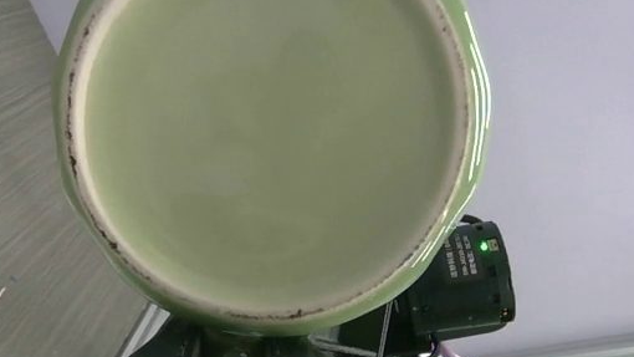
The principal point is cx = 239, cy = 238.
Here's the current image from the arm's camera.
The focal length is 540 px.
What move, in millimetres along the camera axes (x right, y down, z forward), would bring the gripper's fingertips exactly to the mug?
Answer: 8, -43, -60
